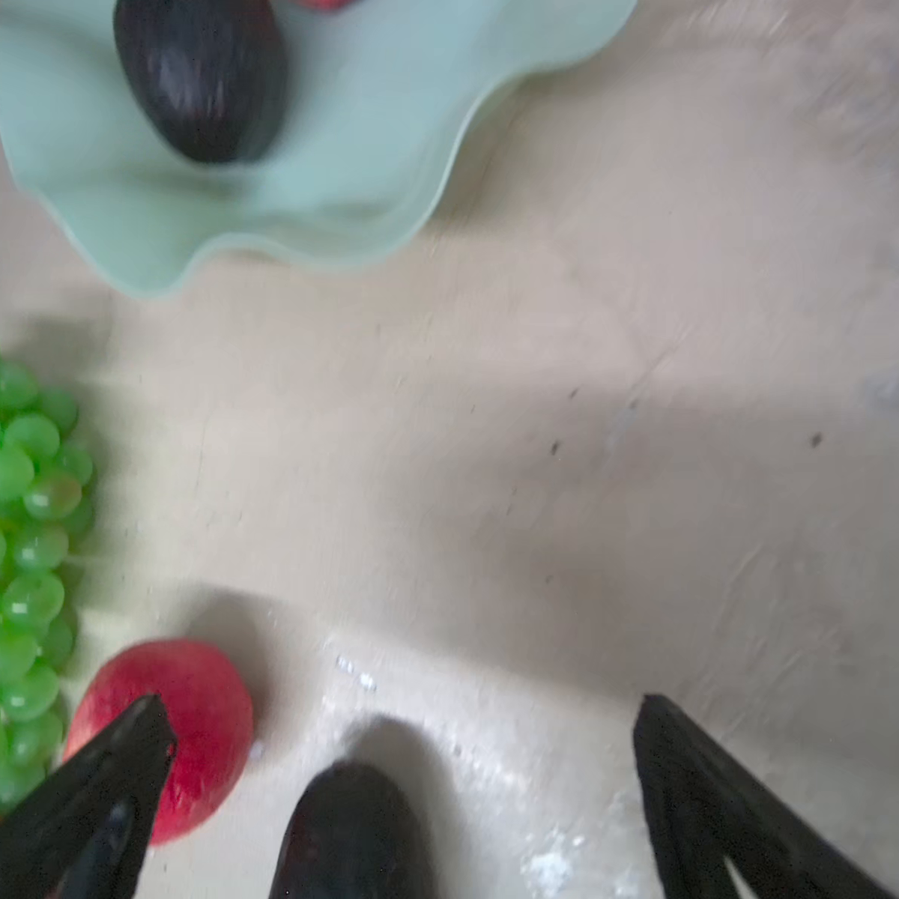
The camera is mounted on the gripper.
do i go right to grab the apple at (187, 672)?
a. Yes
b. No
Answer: b. No
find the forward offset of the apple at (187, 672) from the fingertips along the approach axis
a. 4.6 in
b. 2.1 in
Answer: b. 2.1 in
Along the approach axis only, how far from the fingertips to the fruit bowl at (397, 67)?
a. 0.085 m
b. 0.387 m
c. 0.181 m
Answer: c. 0.181 m
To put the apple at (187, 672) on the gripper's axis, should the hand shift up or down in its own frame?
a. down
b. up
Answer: a. down
